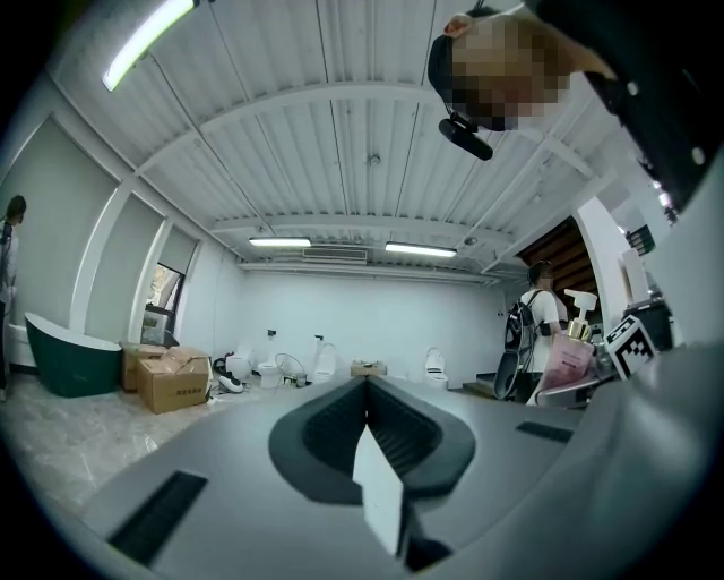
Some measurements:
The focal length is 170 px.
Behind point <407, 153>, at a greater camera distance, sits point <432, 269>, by 2.3 m.
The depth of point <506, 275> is 3.2 m.
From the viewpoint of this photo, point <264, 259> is 4.0 m away.
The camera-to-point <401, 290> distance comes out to 3.8 m.
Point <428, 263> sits 3.8 m from the camera.
